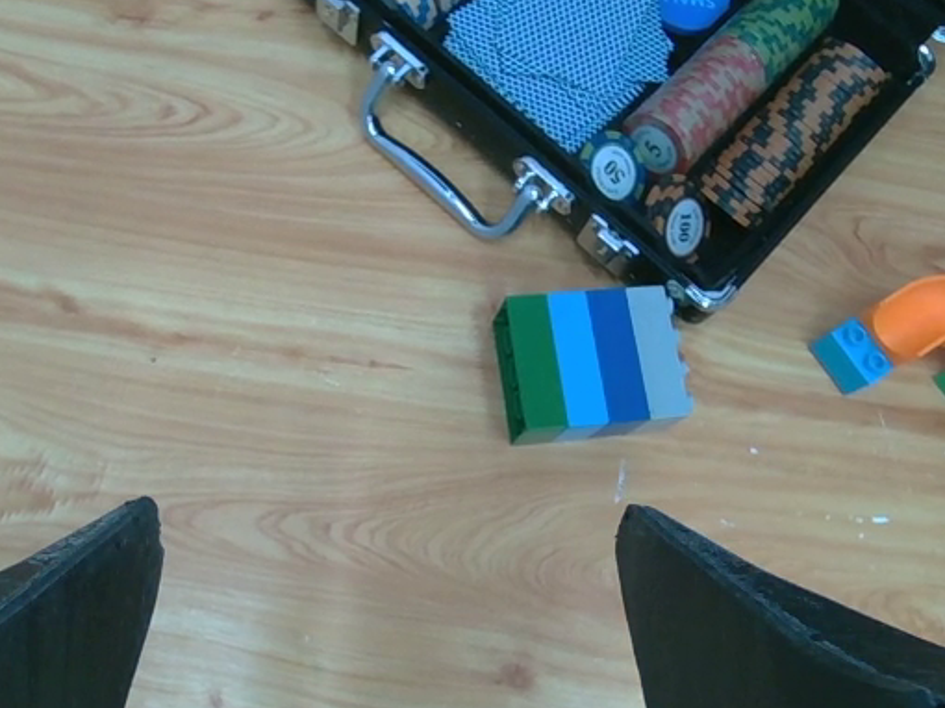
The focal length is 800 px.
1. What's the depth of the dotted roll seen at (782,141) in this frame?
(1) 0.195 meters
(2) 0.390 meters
2
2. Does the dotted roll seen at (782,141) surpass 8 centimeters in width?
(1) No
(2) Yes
1
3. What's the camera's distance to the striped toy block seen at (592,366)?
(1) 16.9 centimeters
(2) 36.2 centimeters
2
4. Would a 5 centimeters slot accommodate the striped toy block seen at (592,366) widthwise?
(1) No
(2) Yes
1
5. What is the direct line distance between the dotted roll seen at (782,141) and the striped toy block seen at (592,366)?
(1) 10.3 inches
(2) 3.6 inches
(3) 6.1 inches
3
